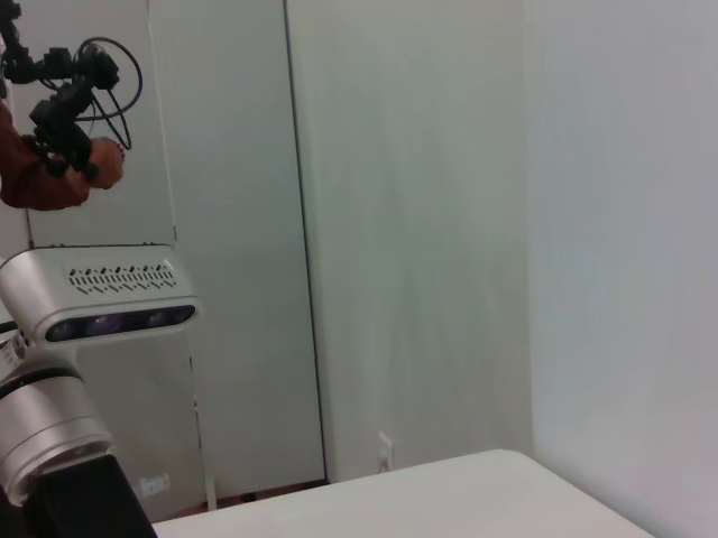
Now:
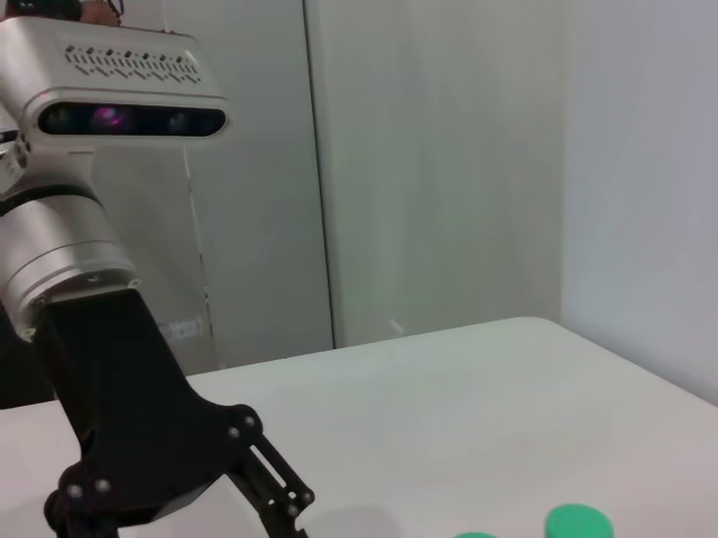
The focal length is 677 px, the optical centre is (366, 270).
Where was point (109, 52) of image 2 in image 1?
[103, 270]
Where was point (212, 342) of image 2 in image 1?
[200, 453]
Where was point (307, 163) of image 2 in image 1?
[298, 273]
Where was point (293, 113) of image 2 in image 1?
[284, 227]
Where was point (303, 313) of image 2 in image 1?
[292, 421]
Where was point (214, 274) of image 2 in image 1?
[204, 383]
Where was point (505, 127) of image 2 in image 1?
[479, 251]
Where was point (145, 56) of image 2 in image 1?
[131, 269]
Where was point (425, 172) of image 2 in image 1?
[408, 287]
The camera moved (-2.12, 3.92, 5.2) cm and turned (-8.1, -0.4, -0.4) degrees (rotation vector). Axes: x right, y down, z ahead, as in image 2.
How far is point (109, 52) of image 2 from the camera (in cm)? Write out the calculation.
Match in image 1: (103, 270)
Lens distortion: small
Corrected for the turn = (103, 270) rotated by (8.1, 0.4, 0.4) degrees = (106, 172)
Disparity in y = 172 − 52 = 120 px
Pixels from centre = 172 − 270 = -98 px
Depth = (focal length × move down − pixels from centre × move ahead) ÷ disparity = (677 × 3.92 − (-98) × 5.2) ÷ 120 = (2653.84 − (-509.6)) ÷ 120 = 3163.44 ÷ 120 = 26.4 cm
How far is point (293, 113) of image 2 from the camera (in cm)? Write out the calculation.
Match in image 1: (284, 227)
Lens distortion: small
Corrected for the turn = (284, 227) rotated by (8.1, 0.4, 0.4) degrees = (288, 129)
Disparity in y = 129 − 113 = 16 px
Pixels from centre = 129 − 270 = -141 px
Depth = (focal length × move down − pixels from centre × move ahead) ÷ disparity = (677 × 3.92 − (-141) × 5.2) ÷ 16 = (2653.84 − (-733.2)) ÷ 16 = 3387.04 ÷ 16 = 211.7 cm
